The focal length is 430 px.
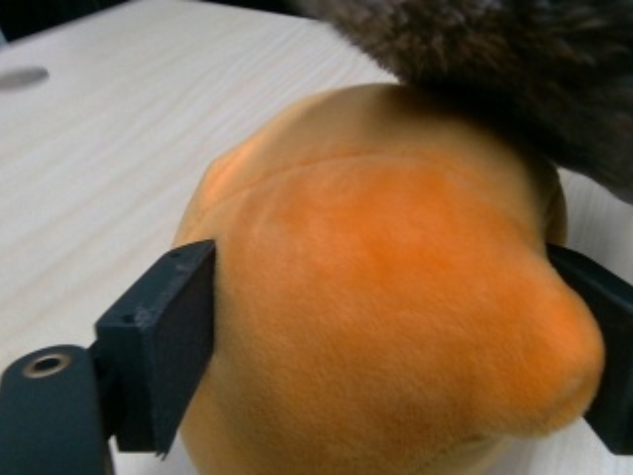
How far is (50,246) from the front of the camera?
0.234m

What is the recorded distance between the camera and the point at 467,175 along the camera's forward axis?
7.8 cm

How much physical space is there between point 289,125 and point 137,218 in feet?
0.586

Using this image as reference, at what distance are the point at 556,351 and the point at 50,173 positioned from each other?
1.015 feet

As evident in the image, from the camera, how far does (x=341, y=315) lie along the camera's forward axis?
7.0cm

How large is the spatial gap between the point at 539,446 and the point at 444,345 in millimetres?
118

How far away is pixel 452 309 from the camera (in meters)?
0.066

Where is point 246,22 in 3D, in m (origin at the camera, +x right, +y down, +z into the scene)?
(-0.077, -0.238, 0.477)

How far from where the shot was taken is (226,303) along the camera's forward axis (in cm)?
8.1

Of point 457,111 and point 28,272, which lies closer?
point 457,111

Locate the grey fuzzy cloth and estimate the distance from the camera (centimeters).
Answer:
(594, 90), 7.5 centimeters

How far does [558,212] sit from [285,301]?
0.065 meters

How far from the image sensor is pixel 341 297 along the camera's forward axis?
2.77 inches

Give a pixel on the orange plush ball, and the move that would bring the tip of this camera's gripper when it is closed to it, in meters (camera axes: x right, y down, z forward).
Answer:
[396, 297], offset (-0.001, 0.002, -0.045)

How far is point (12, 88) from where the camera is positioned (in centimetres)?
37.8

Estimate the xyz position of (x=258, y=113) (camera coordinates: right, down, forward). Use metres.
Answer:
(-0.044, -0.094, 0.329)

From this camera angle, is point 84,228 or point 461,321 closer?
point 461,321

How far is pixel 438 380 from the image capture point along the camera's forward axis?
66 millimetres

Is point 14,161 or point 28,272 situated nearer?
point 28,272
